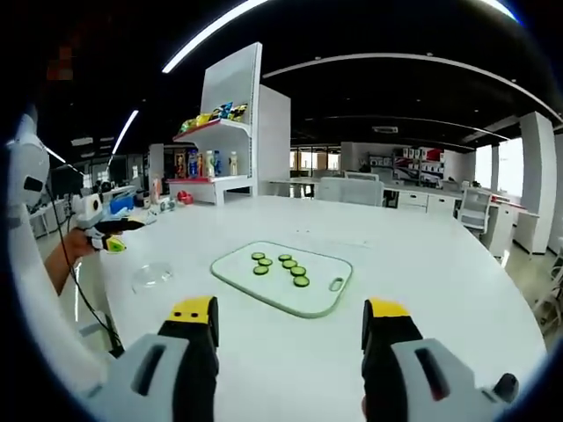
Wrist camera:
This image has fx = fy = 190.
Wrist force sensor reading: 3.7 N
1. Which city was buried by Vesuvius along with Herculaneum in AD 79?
Pompeii
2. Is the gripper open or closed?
Open
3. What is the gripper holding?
The gripper isn't holding anything.
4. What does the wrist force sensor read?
The wrist force sensor reads 3.7 N.
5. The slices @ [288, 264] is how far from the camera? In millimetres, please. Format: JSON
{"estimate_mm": 401}
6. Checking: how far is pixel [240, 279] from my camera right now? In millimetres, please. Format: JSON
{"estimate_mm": 344}
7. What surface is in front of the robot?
A white tabletop
